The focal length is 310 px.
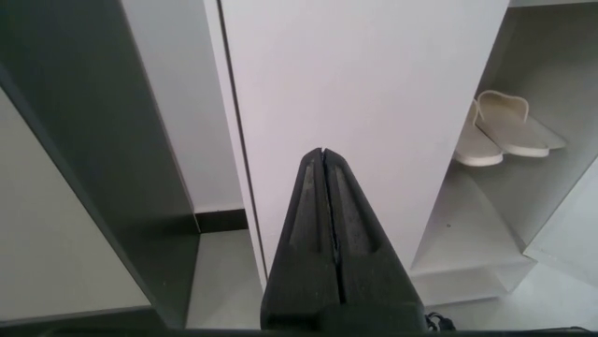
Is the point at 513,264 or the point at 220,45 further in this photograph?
the point at 513,264

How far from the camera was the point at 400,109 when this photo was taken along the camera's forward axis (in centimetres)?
30.8

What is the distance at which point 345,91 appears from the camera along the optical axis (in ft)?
0.94

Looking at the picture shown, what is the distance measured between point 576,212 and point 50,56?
688mm

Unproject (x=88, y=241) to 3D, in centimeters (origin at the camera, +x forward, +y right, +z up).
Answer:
(37.5, -26.0, -8.6)

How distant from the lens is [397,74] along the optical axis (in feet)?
0.93

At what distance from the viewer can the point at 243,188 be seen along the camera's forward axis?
342 millimetres

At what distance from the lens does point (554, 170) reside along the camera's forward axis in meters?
0.47

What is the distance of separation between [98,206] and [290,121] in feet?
0.81

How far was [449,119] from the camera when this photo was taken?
323 millimetres

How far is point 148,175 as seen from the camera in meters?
0.49

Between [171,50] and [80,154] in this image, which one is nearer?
[80,154]

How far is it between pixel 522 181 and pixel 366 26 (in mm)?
456

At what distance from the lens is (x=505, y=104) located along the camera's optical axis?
489 millimetres

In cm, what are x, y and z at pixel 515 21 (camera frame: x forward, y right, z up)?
(52.7, 37.7, 26.2)

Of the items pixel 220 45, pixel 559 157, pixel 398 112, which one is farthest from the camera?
pixel 559 157

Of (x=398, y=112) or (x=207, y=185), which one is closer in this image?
(x=398, y=112)

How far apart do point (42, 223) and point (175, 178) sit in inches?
11.01

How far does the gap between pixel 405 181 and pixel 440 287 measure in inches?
14.03

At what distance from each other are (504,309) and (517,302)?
3.5 centimetres

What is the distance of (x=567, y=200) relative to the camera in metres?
0.44

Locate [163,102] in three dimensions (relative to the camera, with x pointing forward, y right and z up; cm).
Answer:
(55.3, -24.6, 12.6)

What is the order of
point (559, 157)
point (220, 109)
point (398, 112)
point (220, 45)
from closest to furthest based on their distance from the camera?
point (220, 45) → point (398, 112) → point (559, 157) → point (220, 109)
